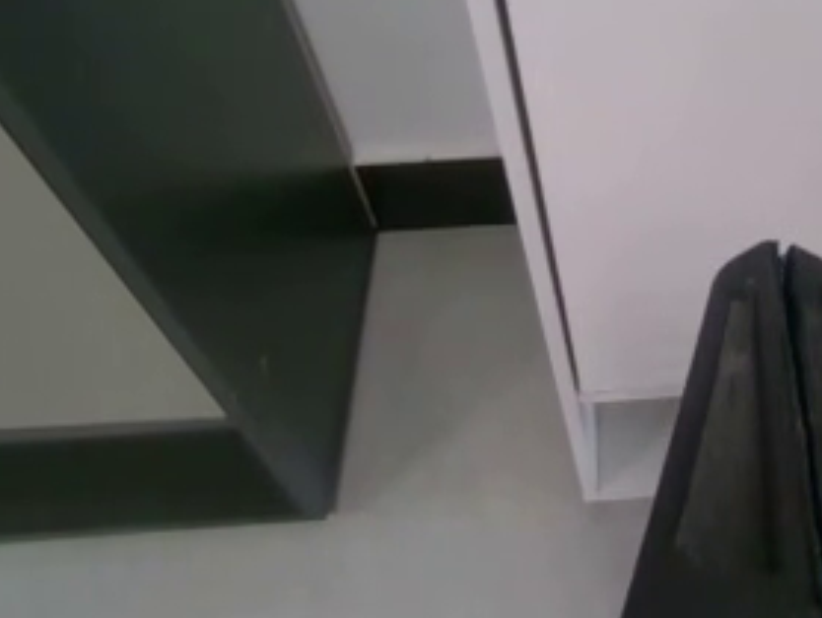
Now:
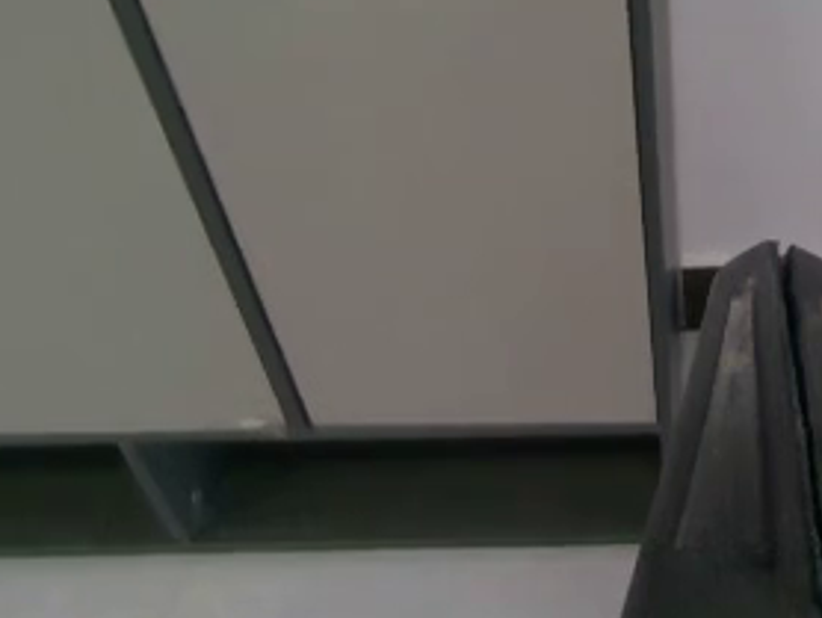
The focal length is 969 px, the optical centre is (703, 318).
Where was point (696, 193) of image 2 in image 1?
[352, 76]
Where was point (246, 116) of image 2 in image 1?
out of view
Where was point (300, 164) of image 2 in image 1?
out of view
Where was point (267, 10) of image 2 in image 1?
out of view
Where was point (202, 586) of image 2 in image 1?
out of view
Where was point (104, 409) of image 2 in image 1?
out of view
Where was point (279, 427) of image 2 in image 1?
out of view
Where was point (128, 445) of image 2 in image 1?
out of view
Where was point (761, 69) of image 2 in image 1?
out of view
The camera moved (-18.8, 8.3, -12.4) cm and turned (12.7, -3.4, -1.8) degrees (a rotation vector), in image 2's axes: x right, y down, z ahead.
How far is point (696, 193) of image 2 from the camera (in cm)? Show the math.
Same point in image 1: (352, 76)
Lens distortion: small
Corrected for the turn = (352, 76) rotated by (-12.7, 3.4, 1.8) degrees = (429, 289)
Parallax in x = 429 - 696 = -267 px
Pixels from centre = 429 - 703 = -274 px
Depth = (focal length × move right - pixels from centre × move ahead) / parallax = (969 × (-18.8) - (-274) × (-12.4)) / (-267) = (-18217.2 - 3397.6) / (-267) = -21614.8 / (-267) = 81.0 cm
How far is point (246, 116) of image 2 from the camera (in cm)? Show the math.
Same point in image 1: out of view, so can't triangulate
Depth ≈ 46.9 cm
